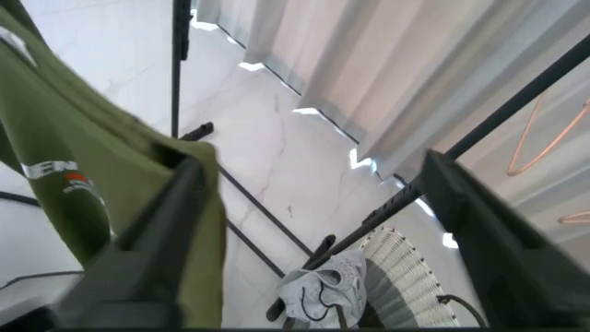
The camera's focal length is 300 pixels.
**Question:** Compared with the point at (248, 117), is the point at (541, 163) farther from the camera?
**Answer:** No.

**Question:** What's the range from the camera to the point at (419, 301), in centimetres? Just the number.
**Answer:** 80

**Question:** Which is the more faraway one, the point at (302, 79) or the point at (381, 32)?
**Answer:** point at (302, 79)

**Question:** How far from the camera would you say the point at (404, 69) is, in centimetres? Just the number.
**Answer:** 126

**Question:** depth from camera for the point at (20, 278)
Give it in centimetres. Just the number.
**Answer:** 65

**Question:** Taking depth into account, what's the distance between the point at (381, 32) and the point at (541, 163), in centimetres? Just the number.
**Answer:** 80

